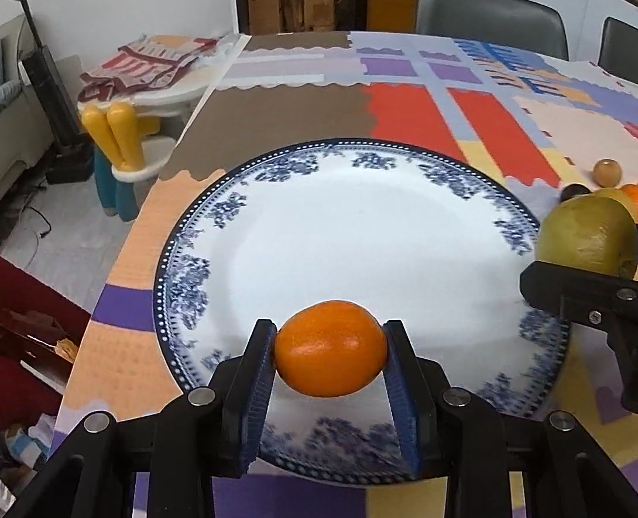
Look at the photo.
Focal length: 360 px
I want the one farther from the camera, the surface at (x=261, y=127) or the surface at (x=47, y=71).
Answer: surface at (x=47, y=71)
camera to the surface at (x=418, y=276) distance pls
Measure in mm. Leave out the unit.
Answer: 179
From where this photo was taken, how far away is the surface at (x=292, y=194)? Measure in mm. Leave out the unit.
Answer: 220
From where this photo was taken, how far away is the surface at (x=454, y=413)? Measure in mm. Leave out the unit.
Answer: 72
